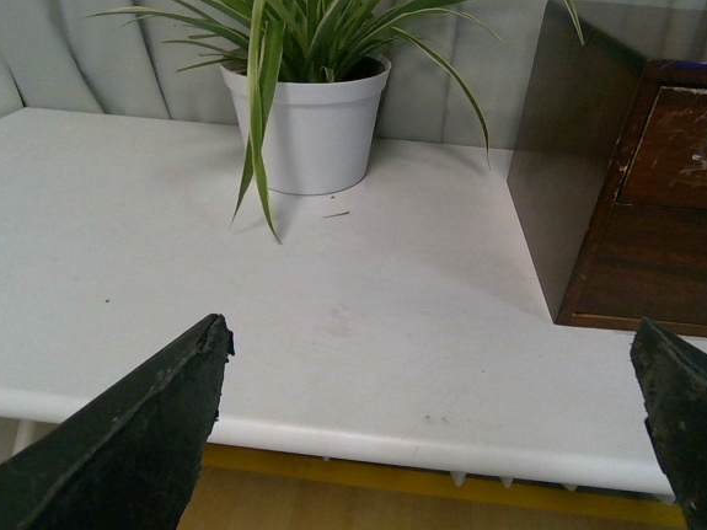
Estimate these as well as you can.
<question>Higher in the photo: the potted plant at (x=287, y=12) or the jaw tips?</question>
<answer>The potted plant at (x=287, y=12) is higher in the photo.</answer>
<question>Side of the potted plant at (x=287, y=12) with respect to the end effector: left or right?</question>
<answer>It's left for the potted plant at (x=287, y=12).</answer>
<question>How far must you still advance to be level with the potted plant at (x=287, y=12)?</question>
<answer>42.6 centimetres.</answer>
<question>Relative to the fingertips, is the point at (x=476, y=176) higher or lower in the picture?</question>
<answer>In the picture, the point at (x=476, y=176) appears higher than the fingertips.</answer>
